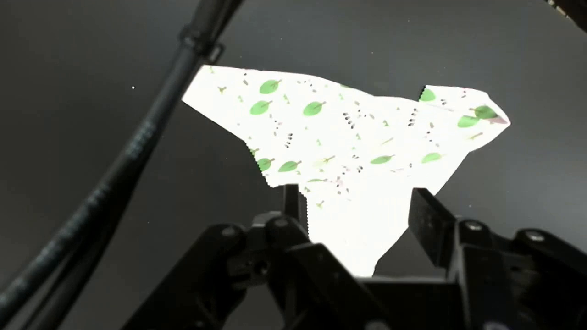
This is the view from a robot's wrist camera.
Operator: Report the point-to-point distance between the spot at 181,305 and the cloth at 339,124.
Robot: Roughly 26.4 centimetres in a straight line.
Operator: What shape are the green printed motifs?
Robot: Pointed oval leaf shapes
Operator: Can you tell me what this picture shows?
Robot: A white piece of material with a green leaf print lies on a dark surface, with black gripper fingers at the bottom and a black cable on the left.
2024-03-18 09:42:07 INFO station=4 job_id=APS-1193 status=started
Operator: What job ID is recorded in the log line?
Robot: The job ID is APS-1193.
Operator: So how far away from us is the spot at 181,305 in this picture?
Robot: That's 8.3 centimetres.
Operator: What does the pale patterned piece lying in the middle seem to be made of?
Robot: It seems to be made of thin fabric.
